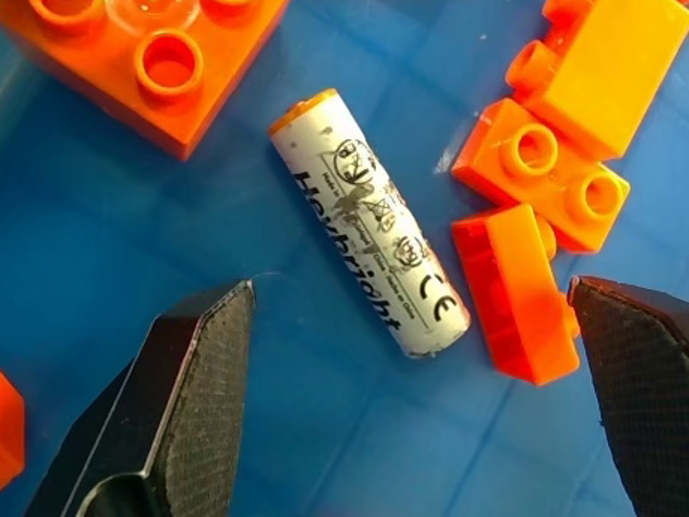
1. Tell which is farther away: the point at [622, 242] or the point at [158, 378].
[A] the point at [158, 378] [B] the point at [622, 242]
B
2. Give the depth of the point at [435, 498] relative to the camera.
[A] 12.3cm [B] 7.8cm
A
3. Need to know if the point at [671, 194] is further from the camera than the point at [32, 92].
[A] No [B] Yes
B
